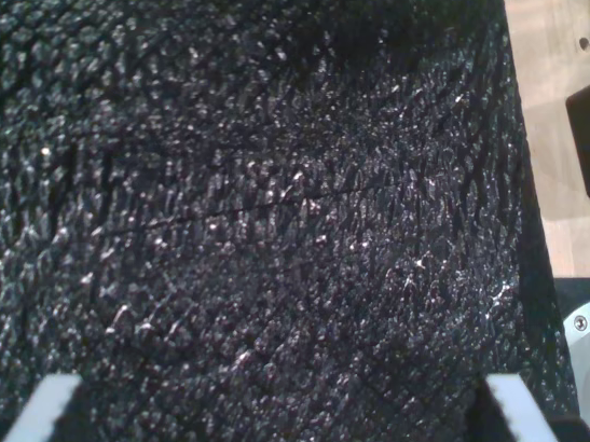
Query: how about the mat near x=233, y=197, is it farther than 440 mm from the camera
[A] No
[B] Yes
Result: A
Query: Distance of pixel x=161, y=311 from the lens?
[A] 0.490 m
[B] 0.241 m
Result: B
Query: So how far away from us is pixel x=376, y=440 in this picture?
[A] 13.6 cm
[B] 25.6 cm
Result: B
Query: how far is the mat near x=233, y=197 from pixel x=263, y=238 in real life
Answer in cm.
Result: 2.0 cm
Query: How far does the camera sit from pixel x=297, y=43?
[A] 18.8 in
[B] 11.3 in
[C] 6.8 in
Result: B
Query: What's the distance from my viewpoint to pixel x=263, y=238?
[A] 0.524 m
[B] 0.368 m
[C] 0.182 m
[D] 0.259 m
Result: D
